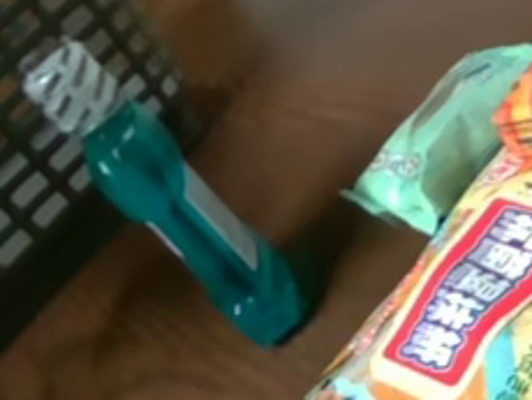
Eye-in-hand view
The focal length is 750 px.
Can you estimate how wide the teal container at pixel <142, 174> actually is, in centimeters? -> 3.2
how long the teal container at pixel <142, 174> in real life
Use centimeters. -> 17.7
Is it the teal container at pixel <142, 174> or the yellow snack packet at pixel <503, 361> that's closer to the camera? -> yellow snack packet
